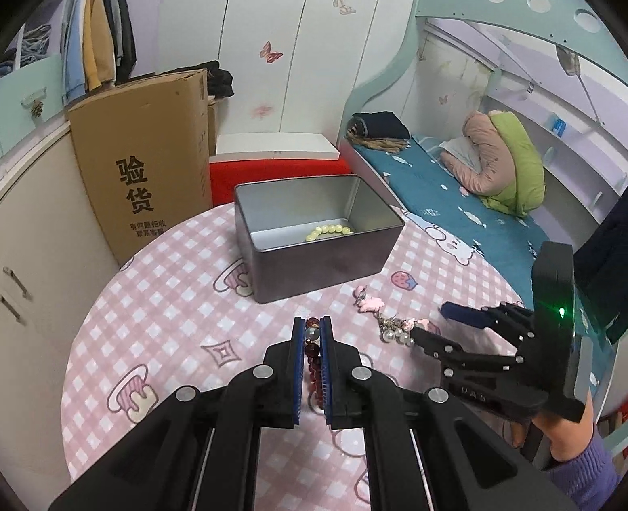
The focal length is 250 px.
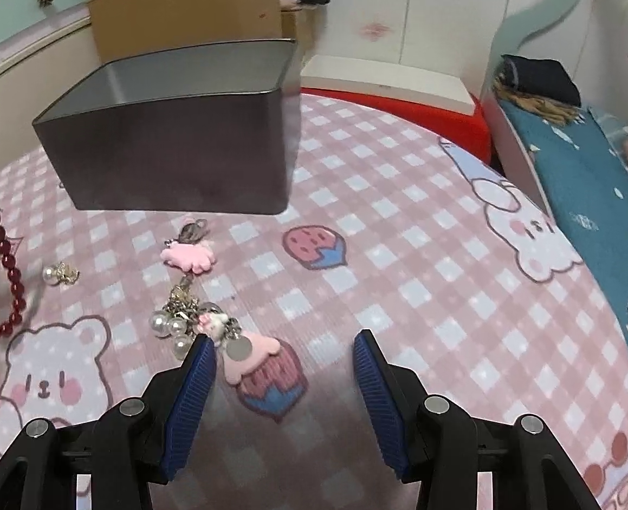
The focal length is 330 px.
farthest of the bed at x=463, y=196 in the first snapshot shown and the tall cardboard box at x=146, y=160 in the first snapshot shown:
The bed.
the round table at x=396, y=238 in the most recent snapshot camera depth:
6.6 inches.
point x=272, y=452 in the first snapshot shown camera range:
5.3 inches.
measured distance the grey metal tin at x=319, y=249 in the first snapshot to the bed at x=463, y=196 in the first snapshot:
51.1 inches.
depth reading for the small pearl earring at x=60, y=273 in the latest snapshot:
5.7 inches.
